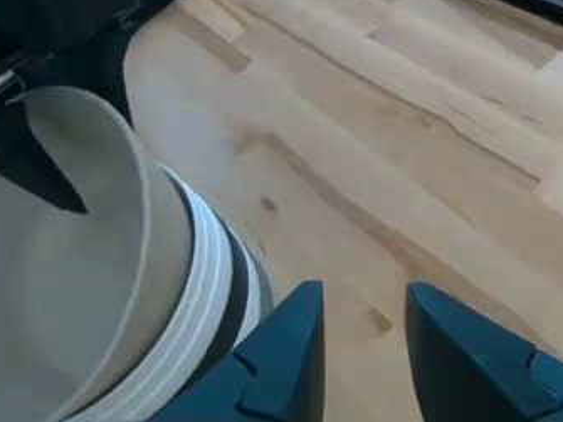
lateral delta fingertips to the top pale bowl at pixel (26, 274)
Round it.
Answer:
Left by 17 cm
depth of the top pale bowl at pixel (26, 274)
Round it.
Answer:
30 cm
